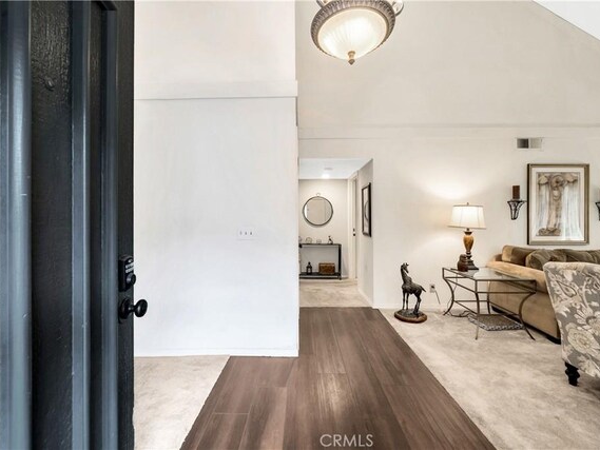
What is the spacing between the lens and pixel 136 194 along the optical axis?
8.36 feet

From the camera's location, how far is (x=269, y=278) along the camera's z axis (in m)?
2.57

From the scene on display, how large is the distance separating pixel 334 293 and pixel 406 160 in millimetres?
2449

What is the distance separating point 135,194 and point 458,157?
4.13 metres

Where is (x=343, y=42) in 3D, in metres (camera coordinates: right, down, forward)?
(0.30, -1.25, 1.89)

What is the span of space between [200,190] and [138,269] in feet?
3.06

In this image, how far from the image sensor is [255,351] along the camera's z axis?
2.54 metres

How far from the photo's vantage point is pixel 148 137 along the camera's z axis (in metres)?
2.56

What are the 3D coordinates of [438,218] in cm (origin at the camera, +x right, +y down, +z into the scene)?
(200, -9, 400)

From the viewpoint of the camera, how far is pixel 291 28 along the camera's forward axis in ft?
8.43

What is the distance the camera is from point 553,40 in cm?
392

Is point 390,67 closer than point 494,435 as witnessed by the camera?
No

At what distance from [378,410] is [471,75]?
445 cm

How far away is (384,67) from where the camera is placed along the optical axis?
3935mm

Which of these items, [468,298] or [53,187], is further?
[468,298]

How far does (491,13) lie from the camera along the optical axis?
3813 millimetres

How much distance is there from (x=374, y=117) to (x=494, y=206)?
2142 millimetres

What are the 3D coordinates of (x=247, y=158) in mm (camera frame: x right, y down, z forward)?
(-489, -616, 2561)

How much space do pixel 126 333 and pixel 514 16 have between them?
18.4 feet

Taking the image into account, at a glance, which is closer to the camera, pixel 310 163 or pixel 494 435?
pixel 494 435

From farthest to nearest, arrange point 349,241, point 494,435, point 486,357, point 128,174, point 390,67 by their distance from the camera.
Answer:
point 349,241 > point 390,67 > point 486,357 > point 494,435 > point 128,174

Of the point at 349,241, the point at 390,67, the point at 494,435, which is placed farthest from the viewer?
the point at 349,241

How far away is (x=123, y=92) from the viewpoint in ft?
2.56
